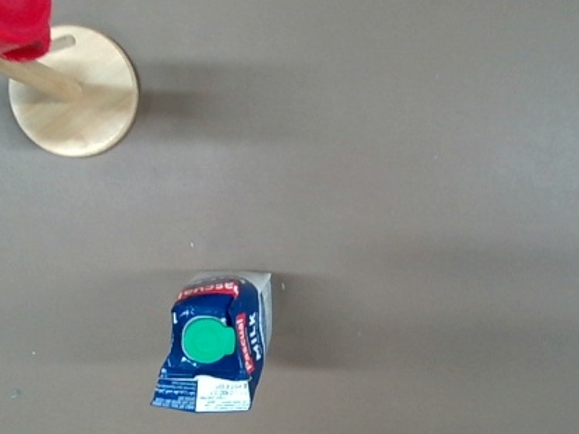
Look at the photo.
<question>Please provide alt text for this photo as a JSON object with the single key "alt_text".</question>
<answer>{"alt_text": "A blue milk carton with a green cap, seen from above on a plain brownish-grey surface, with a round wooden stand and part of a red object in the upper left."}</answer>
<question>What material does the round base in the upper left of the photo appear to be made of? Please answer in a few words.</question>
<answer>Light-coloured wood</answer>
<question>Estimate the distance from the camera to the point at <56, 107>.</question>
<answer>54.4 cm</answer>
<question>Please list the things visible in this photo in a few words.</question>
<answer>Milk carton, wooden stand, red object</answer>
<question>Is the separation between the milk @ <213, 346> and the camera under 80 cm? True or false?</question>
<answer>True</answer>
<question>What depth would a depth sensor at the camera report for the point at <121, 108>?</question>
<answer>54.5 cm</answer>
